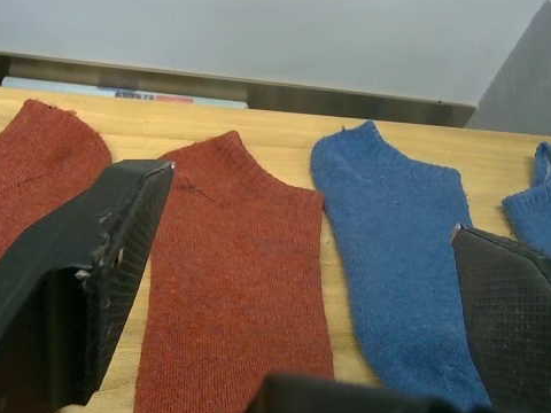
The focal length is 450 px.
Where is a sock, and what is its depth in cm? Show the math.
Position in the image: (235, 310)
Endpoints: (149, 294), (323, 307)
Span in pixels = sqrt((323 - 149)**2 + (307 - 294)**2) = 174 px
Physical span ~ 8.2 cm
Depth = focal length * physical span / span in pixels = 450 * 8.2 / 174 = 21.2 cm
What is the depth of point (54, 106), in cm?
23.5
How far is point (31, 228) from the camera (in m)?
0.07
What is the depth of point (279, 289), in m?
0.22
